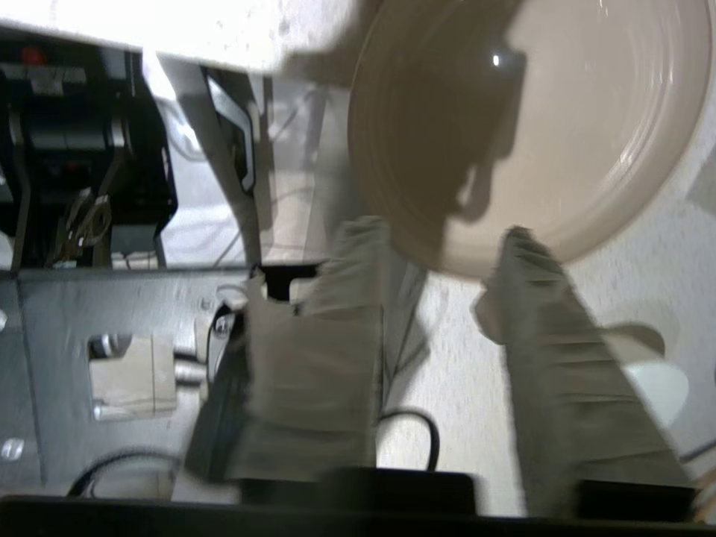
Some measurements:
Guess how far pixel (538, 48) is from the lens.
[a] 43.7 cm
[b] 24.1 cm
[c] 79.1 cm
b
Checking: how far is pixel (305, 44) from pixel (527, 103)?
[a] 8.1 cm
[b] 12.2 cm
b
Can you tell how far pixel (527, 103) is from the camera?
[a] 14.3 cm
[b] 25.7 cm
b
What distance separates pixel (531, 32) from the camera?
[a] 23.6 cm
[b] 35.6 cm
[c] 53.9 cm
a
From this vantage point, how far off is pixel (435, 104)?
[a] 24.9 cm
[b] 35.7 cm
a
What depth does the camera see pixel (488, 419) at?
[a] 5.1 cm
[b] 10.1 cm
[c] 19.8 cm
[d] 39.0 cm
d
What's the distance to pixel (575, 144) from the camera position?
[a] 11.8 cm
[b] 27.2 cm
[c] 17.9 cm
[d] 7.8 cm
b
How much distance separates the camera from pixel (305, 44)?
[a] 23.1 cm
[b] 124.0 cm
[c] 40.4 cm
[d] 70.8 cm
a
